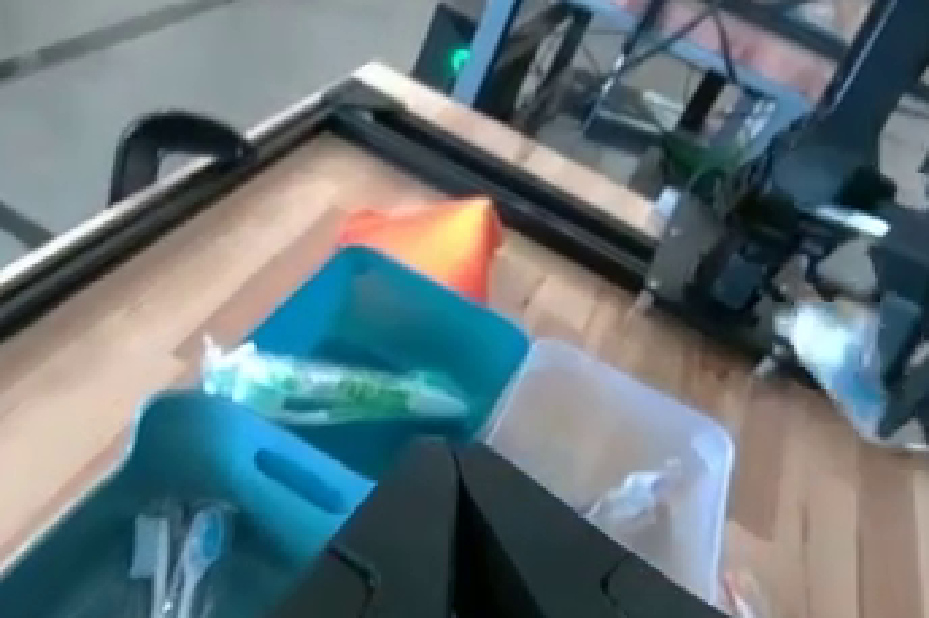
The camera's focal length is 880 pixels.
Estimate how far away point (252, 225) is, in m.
0.636
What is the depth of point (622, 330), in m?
0.678
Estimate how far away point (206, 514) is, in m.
0.408
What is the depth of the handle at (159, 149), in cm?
64.7
